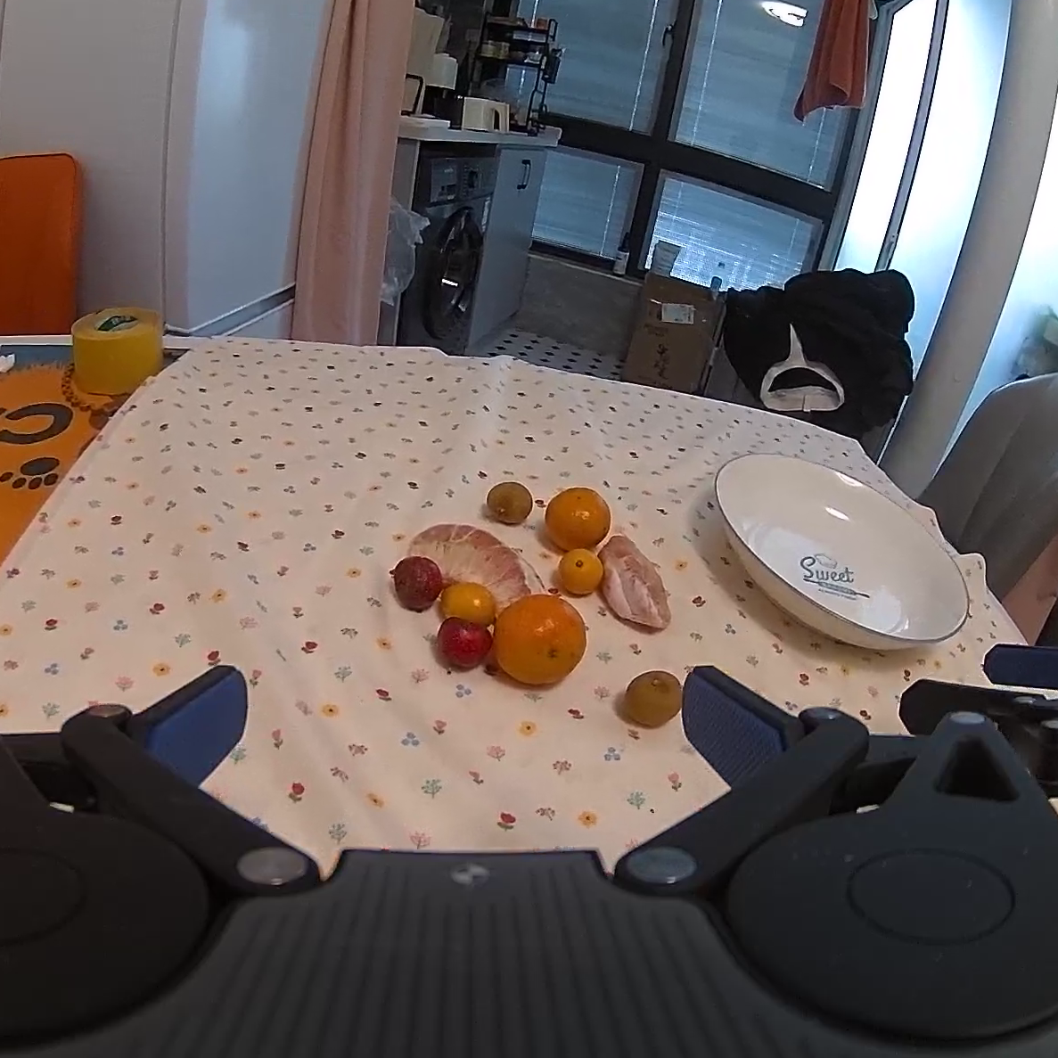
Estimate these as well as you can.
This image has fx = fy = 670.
Question: If objects are stored in an array ordered by image column, with index 0 at the left, which gets the last index: the yellow tape roll or the red fruit located at [462, 641]?
Answer: The red fruit.

Question: If the true camera distance of the large orange located at [541, 636] were mistakenly recorded as the distance of the yellow tape roll, would the recorded value for the yellow tape roll be too high or too low?
Answer: Too low.

Question: Measuring in pixels up from the bottom edge of the photo, is the red fruit located at [462, 641] at a greater height than the yellow tape roll?
Answer: No.

Question: Measuring how far the yellow tape roll is from the small orange located at [575, 516], with the tape's end hooked on the small orange located at [575, 516], which way does the tape run across the photo: left or right?
Answer: Left.

Question: Which of the yellow tape roll or the large orange located at [541, 636] survives longer if the picture is cropped upward from its bottom?
Answer: The yellow tape roll.

